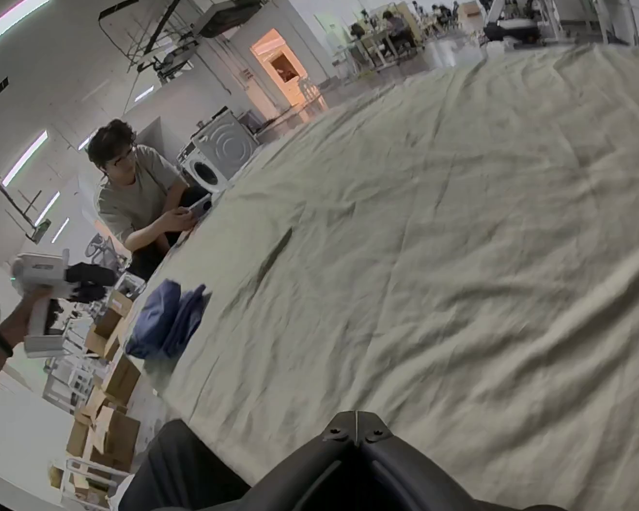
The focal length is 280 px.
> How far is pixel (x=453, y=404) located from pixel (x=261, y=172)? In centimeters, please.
Around 89.7 centimeters.
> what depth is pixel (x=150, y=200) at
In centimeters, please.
Approximately 120.9 centimeters.
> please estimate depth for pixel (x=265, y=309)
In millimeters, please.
It's 350 millimeters away.
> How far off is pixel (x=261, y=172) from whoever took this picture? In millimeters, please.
Roughly 909 millimeters from the viewpoint.
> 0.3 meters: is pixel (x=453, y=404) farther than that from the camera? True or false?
false
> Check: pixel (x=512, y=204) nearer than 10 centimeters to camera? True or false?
false
